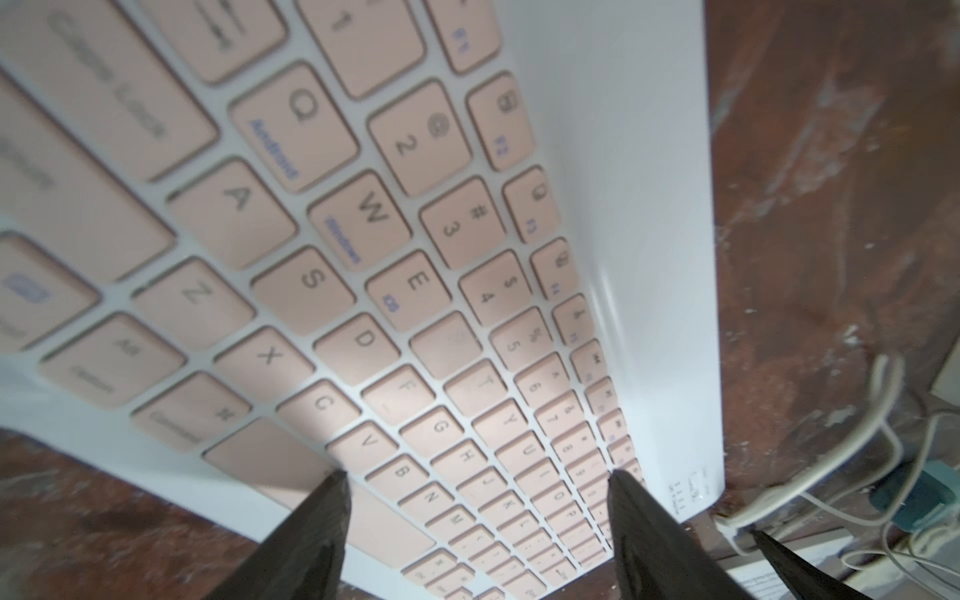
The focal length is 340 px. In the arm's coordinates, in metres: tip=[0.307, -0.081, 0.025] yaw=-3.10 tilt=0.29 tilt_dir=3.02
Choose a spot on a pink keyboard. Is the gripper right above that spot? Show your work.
Pink keyboard: pixel (363, 259)
Spot straight below the gripper: (468, 455)
Gap right in the picture ≈ -0.021 m
Gap up in the picture ≈ 0.064 m
Picture right, in the arm's axes = (cos(yaw), sin(yaw)) = (cos(-3.10), sin(-3.10)) = (-0.999, -0.042)
Picture up, in the arm's axes = (-sin(yaw), cos(yaw)) = (0.042, -0.999)
Move = gap right · picture right + gap up · picture up = -0.021 · (-0.999, -0.042) + 0.064 · (0.042, -0.999) = (0.024, -0.063) m
Target = tip + move = (0.307, -0.081) + (0.024, -0.063) = (0.331, -0.144) m
Length of the move = √(0.024² + (-0.063)²) = 0.067 m
Lined up (within 0.02 m)? 0.067 ≥ 0.02, so no
